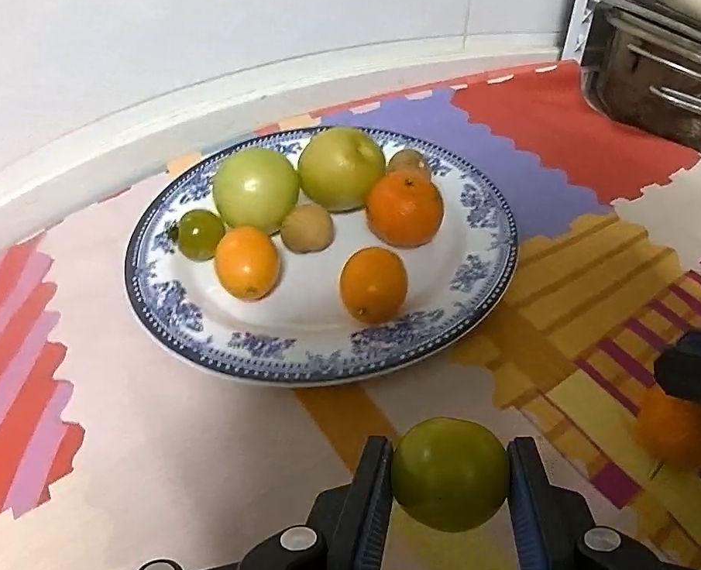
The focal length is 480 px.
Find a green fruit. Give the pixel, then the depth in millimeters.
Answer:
(449, 475), 97 millimeters

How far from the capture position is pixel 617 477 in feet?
0.517

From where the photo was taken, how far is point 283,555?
2.77 inches

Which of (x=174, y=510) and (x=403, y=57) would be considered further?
(x=403, y=57)

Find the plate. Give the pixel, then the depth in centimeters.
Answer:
(490, 300), 21.4 centimeters

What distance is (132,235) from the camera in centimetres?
26.0

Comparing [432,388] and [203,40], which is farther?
[203,40]

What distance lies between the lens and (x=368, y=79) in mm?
363

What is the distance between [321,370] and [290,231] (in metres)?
0.087

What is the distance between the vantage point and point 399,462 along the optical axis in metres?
0.105

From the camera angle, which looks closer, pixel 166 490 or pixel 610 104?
pixel 166 490

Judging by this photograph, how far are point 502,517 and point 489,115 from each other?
33.5 centimetres

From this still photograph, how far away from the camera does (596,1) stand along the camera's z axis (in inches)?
14.43

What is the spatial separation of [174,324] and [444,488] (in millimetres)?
158

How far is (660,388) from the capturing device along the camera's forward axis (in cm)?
14.9

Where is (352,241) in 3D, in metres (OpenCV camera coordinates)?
(0.001, -0.024, 0.265)

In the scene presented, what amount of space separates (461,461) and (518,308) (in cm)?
14.4

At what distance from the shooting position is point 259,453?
0.178 metres

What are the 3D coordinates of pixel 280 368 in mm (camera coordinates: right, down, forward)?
(-29, 33, 193)
